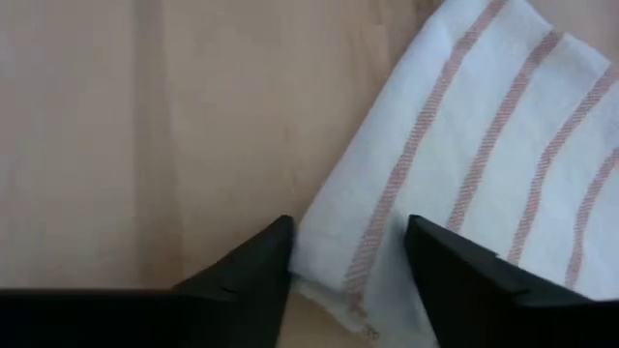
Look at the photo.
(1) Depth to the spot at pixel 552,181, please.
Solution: 13.7 centimeters
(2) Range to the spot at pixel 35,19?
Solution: 9.5 centimeters
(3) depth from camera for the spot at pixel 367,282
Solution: 10.3 centimeters
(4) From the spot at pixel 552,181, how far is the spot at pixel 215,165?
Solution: 14.2 centimeters
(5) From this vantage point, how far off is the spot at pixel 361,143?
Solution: 11.4 centimeters
